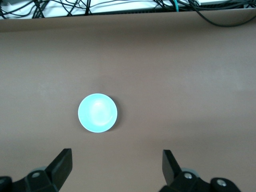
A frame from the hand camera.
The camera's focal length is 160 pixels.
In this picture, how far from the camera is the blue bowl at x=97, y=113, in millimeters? ~517 mm.
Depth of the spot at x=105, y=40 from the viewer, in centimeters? ~52.5 cm.
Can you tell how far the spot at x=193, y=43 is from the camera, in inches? ~21.0 in.
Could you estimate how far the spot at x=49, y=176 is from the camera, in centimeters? ~11.2 cm.
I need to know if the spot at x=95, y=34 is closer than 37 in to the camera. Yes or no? Yes.
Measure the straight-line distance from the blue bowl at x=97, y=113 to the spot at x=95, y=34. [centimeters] ~26.9 cm.
